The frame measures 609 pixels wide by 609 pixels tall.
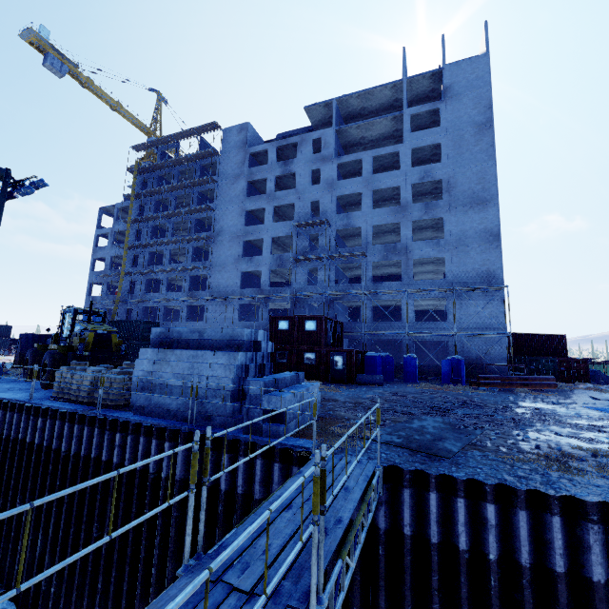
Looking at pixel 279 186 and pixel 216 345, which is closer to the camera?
pixel 216 345

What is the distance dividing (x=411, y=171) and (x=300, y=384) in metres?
28.7

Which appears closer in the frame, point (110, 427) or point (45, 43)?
point (110, 427)

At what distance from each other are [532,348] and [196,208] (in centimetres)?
4361

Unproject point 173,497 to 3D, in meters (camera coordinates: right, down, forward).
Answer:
(-3.65, 5.37, 8.49)

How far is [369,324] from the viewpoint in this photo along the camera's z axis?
101 ft

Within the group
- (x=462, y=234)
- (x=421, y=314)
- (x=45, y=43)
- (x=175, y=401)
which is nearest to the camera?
(x=175, y=401)

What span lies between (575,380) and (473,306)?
13.1 meters

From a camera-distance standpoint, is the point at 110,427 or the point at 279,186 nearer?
the point at 110,427

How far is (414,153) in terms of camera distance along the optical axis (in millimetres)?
33531

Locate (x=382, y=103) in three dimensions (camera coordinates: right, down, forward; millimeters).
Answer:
(9368, -24310, 36781)

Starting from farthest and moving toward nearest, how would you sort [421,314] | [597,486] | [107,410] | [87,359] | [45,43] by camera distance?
[45,43] > [421,314] > [87,359] > [107,410] > [597,486]

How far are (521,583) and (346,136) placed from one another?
4050 centimetres

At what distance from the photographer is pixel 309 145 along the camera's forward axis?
120ft

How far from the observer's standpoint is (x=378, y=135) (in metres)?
36.6

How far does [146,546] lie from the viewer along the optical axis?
27.8 ft

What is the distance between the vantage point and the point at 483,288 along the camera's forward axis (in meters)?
26.9

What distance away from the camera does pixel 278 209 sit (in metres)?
39.4

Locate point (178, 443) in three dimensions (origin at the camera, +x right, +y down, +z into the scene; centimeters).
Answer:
(-361, 400, 873)

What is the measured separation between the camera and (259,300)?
36031 mm

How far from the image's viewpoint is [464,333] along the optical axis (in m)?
25.9

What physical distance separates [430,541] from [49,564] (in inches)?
467

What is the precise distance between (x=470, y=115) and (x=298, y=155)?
18.6m
